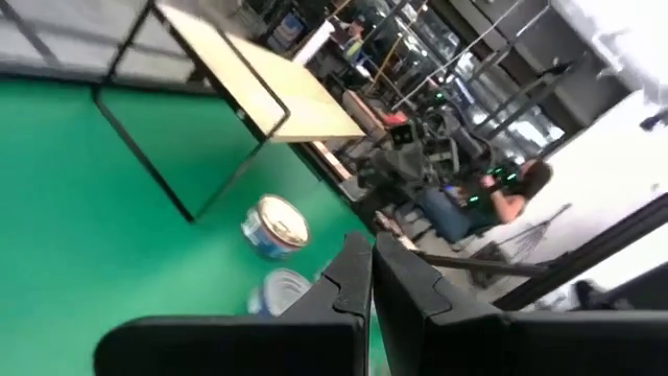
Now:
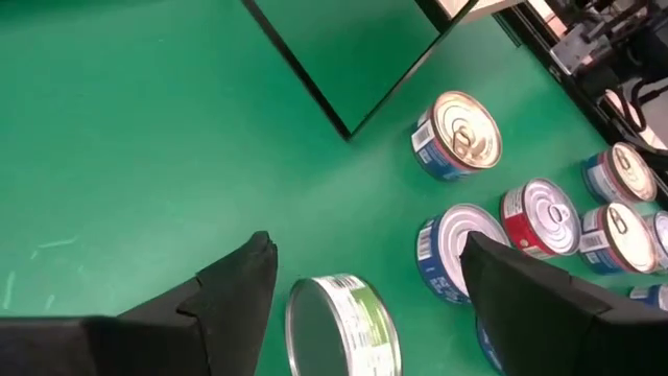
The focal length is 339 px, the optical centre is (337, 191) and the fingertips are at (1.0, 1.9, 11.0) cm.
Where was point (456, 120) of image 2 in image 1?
[275, 213]
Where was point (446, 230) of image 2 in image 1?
[271, 286]
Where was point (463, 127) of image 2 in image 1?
[281, 218]
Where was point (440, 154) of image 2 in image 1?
[266, 235]
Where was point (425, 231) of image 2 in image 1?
[255, 290]
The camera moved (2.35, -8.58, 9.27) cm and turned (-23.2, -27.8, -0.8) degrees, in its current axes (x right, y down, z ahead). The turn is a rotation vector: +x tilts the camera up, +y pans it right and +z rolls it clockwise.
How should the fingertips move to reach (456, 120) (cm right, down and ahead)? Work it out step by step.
Same point in image 1: (275, 213)
Lens distortion: small
With the camera's turn undone = (275, 213) rotated by (23.2, 27.8, 0.8) degrees = (448, 67)
Shift in y = 67 − 120 = -53 px
Pixels from centre = 67 − 191 = -124 px
Depth = (focal length × move down − pixels from centre × move ahead) ÷ shift = (339 × (-8.58) − (-124) × 9.27) ÷ (-53) = (-2908.62 − (-1149.48)) ÷ (-53) = -1759.14 ÷ (-53) = 33.2 cm
Right of the camera ≈ 11.8 cm
Down from the camera ≈ -7.0 cm
Offset = (right, down, depth) − fingertips = (11.8, -7.0, 33.2) − (1.0, 1.9, 11.0) = (10.8, -8.9, 22.2) cm
Between the fingers? no
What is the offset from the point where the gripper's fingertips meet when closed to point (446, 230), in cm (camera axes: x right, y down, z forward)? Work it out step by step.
Same point in image 1: (271, 286)
Lens distortion: small
With the camera's turn undone = (271, 286) rotated by (23.2, 27.8, 0.8) degrees = (441, 144)
Shift in y = 144 − 230 = -86 px
Pixels from centre = 144 − 191 = -47 px
Depth = (focal length × move down − pixels from centre × move ahead) ÷ shift = (339 × (-8.58) − (-47) × 9.27) ÷ (-86) = (-2908.62 − (-435.69)) ÷ (-86) = -2472.93 ÷ (-86) = 28.8 cm
Right of the camera = (x − centre x) × depth ÷ focal length = (446 − 337) × 28.8 ÷ 339 = 9.3 cm
Down from the camera = (y − centre y) × depth ÷ focal length = (230 − 191) × 28.8 ÷ 339 = 3.3 cm
Offset = (right, down, depth) − fingertips = (9.3, 3.3, 28.8) − (1.0, 1.9, 11.0) = (8.3, 1.4, 17.8) cm
Between the fingers? no
